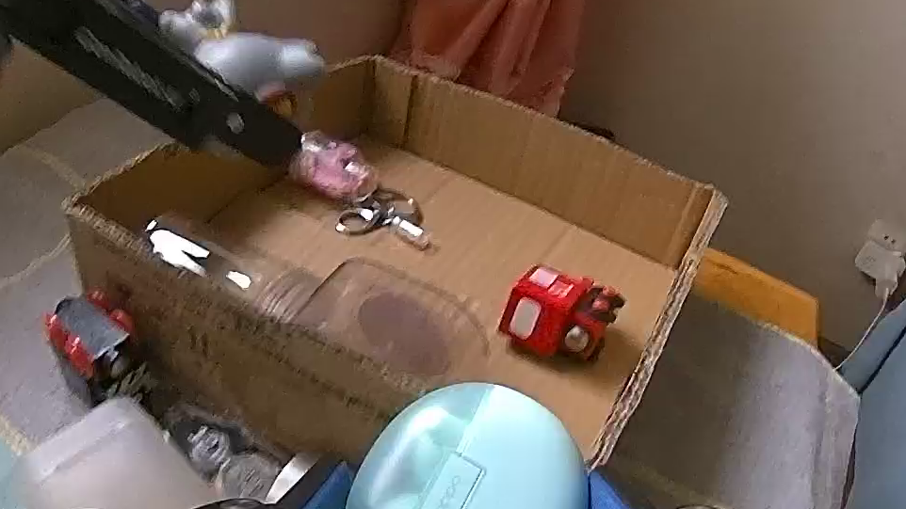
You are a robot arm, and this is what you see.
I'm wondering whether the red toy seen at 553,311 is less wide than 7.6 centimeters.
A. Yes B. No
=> A.
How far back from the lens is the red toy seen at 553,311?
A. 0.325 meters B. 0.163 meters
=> A.
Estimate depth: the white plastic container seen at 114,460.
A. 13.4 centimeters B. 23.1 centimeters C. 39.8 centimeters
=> B.
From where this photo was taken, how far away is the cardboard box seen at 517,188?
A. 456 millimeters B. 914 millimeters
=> A.
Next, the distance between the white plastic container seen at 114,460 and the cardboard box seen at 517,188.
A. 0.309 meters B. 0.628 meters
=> A.
